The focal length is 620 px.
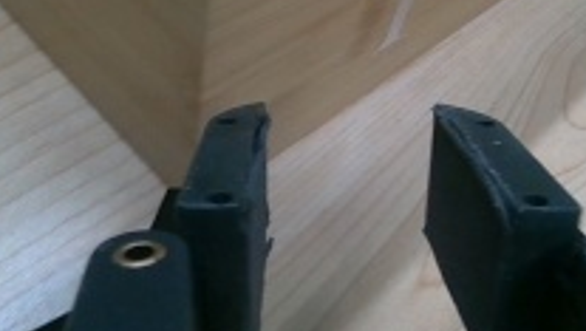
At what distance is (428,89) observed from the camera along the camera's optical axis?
17.9cm

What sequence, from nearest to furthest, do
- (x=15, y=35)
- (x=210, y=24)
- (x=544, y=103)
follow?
(x=210, y=24)
(x=15, y=35)
(x=544, y=103)

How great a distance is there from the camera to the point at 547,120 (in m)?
0.180

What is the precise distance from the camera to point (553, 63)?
0.643 ft

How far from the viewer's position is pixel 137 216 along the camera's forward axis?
5.49 inches

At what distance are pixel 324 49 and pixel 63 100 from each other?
6.8cm

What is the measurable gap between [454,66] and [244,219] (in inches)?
5.18

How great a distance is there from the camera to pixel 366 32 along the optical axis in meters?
0.143

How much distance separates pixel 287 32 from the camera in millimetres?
116

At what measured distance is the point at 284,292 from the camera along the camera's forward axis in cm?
13.5

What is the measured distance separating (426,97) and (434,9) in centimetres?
2.5

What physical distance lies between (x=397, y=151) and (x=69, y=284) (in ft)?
0.285

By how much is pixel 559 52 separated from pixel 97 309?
18.3 cm

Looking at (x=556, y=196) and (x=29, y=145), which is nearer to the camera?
(x=556, y=196)

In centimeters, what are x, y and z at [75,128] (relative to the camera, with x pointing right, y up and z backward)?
(-5.3, 0.9, -15.0)

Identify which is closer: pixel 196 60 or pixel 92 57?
pixel 196 60

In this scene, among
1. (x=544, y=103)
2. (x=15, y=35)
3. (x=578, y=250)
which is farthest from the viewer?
(x=544, y=103)

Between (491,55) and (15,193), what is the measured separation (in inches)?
5.62

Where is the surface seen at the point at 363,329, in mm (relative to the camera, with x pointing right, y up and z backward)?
(15, -35, -134)

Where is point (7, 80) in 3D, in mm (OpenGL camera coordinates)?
(-73, 22, -154)

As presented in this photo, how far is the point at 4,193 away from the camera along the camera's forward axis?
136mm

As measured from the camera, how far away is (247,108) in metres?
0.116
